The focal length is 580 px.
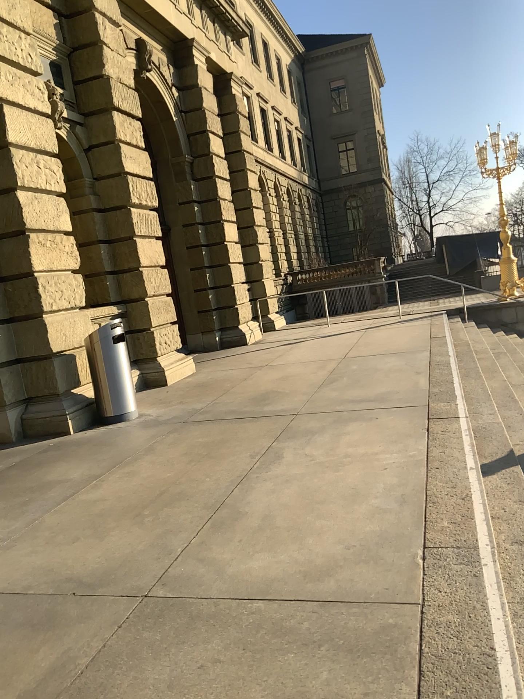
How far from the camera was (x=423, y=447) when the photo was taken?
4.51m

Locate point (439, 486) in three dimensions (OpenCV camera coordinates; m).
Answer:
(1.15, 0.93, 3.72)

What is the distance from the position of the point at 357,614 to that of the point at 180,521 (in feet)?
5.18

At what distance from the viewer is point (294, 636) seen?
2453 mm

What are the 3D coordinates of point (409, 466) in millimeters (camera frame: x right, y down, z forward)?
(1075, 904, 4184)

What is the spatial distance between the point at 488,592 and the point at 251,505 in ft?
5.58

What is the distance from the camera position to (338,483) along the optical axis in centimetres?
406

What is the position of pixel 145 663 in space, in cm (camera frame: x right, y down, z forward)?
(-48, 134, 241)

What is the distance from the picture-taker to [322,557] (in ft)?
10.1

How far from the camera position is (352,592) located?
2709 millimetres

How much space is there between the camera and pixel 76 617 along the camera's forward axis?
2840 mm

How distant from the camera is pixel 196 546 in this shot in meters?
3.40

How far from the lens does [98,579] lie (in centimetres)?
318

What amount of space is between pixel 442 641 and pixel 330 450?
249cm

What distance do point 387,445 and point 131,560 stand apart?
2.27m

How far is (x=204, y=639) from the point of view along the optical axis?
8.28 feet
